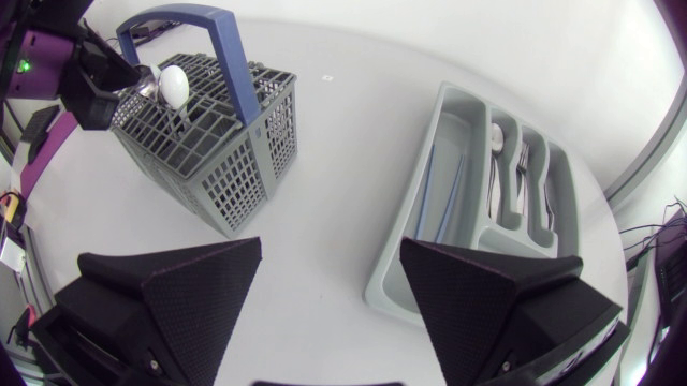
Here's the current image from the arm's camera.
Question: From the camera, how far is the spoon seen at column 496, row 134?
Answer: The depth of the spoon seen at column 496, row 134 is 34.1 cm.

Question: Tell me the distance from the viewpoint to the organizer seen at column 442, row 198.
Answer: Along the camera's viewing axis, the organizer seen at column 442, row 198 is 29.1 cm out.

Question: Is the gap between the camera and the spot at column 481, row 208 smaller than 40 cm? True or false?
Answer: True.

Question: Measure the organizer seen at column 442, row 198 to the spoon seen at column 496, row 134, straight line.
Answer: The spoon seen at column 496, row 134 lies at a distance from the organizer seen at column 442, row 198 of about 17.5 cm.

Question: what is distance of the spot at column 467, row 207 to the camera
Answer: From the lens, the spot at column 467, row 207 is about 26.2 cm away.

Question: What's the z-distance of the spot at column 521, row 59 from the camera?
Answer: The spot at column 521, row 59 lies at roughly 43.1 cm from the camera.

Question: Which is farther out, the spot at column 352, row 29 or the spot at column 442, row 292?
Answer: Measured from the camera, the farther of the spot at column 352, row 29 and the spot at column 442, row 292 is the spot at column 352, row 29.

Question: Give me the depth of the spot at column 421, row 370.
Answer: Relative to the camera, the spot at column 421, row 370 sits at a depth of 17.4 cm.

